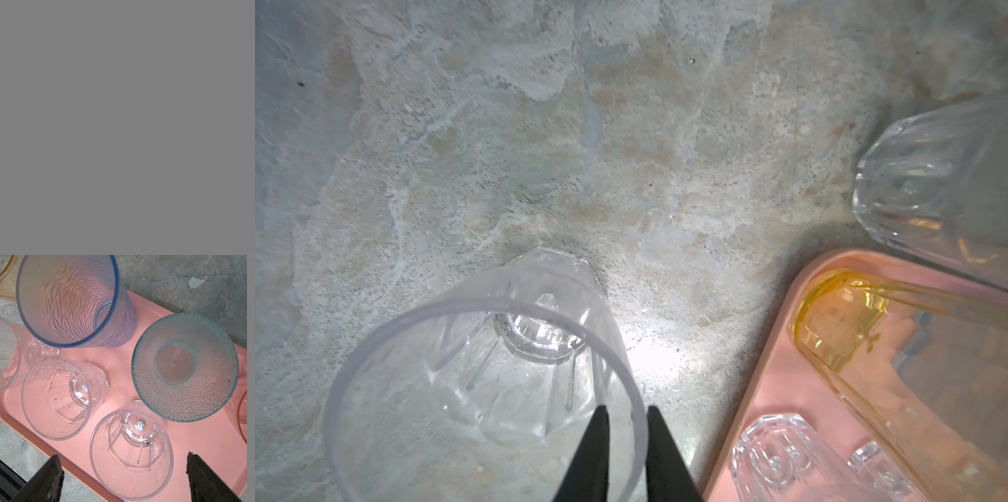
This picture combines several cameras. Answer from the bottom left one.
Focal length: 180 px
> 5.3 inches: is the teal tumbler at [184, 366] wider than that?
no
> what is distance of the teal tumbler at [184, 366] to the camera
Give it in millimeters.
About 138 millimeters.
